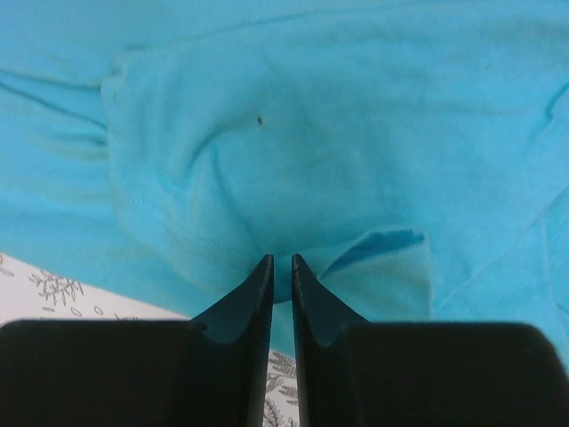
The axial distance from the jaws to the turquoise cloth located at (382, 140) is three centimetres.
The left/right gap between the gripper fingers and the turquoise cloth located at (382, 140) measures four centimetres to the right.
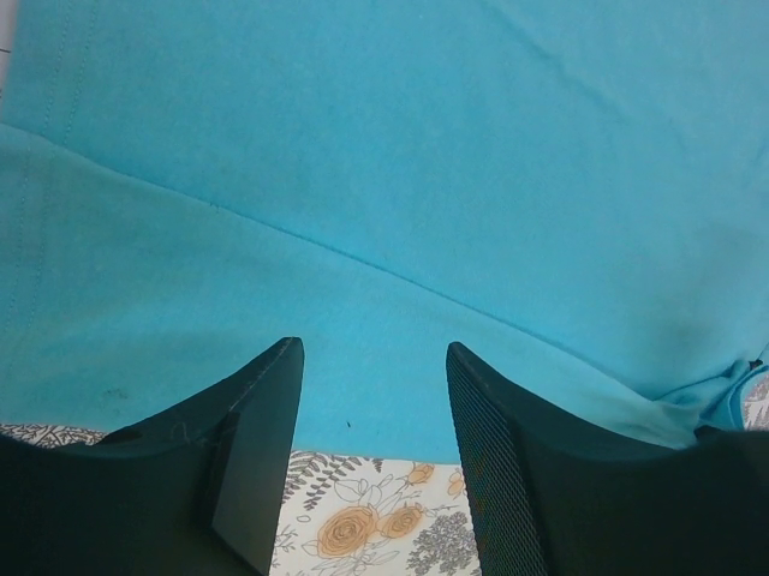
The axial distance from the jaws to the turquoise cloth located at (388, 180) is nine centimetres.
